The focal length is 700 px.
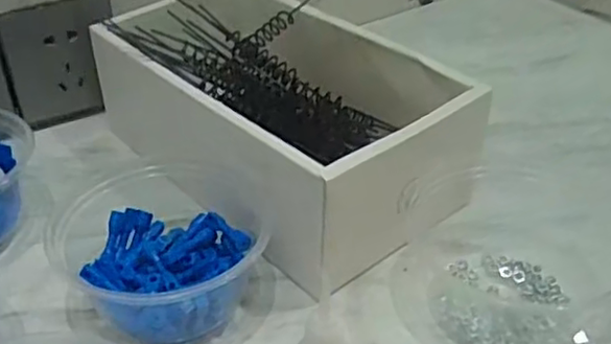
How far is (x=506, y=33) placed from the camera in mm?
678

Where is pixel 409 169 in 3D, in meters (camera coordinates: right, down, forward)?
(0.058, -0.001, 0.395)

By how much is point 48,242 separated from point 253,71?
176mm

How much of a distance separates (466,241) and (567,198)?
82 millimetres

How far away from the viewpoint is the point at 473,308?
1.268ft

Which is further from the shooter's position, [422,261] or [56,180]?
[56,180]

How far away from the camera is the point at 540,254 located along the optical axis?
1.386ft

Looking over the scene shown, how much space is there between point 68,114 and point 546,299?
36.6 centimetres

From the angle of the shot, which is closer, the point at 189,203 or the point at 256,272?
the point at 256,272

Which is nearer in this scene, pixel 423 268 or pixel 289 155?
pixel 289 155

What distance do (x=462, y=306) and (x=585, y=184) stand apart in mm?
149

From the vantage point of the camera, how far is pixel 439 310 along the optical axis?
0.390 metres

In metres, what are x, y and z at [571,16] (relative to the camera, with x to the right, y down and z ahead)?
(0.257, -0.151, 0.700)

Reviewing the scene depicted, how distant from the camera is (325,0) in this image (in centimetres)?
64.7

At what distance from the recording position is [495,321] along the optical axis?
378 mm

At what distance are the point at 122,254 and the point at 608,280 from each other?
272 mm

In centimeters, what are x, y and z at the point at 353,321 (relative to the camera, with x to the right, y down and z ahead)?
(2.6, 8.3, 38.9)

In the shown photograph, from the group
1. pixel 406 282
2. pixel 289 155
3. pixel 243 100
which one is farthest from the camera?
pixel 243 100

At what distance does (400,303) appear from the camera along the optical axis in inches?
15.70

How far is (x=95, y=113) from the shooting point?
546 mm

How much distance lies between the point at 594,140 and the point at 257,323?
29.8cm

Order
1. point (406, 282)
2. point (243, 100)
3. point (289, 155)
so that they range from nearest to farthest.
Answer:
1. point (289, 155)
2. point (406, 282)
3. point (243, 100)

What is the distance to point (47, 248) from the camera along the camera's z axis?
0.422 m
